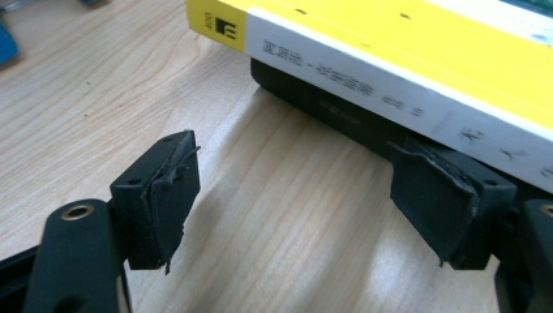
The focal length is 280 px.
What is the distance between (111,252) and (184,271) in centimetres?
4.4

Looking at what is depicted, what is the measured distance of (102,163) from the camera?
111mm

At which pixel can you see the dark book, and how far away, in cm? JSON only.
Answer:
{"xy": [339, 107], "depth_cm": 11.1}

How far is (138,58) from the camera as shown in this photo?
0.457 ft

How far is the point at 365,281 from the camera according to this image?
0.099 meters

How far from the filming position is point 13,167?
0.107 meters

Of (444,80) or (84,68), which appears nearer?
(444,80)

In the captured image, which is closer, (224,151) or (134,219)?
(134,219)

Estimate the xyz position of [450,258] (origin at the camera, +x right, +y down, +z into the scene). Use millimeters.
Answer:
(44, 26, 71)

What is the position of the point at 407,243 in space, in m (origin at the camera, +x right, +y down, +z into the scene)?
(0.050, 0.033, 0.106)

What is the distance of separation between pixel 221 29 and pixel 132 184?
0.059 metres

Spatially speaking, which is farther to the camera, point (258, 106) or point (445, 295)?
point (258, 106)

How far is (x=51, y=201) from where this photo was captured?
0.102 m

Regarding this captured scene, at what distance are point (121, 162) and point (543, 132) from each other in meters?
0.132

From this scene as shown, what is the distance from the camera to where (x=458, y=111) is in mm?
68

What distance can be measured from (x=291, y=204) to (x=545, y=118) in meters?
0.078

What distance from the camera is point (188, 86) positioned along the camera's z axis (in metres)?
0.133

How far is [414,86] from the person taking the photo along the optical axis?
0.069 meters
